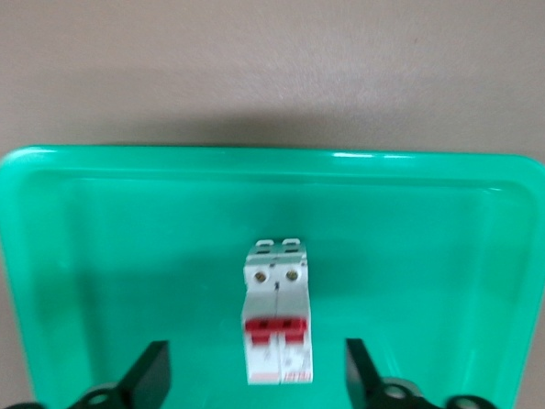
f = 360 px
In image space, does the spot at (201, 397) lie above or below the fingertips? Below.
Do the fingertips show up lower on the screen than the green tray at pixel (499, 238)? Yes.
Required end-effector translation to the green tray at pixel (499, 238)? Right 150 millimeters, up 42 millimeters, forward 63 millimeters.
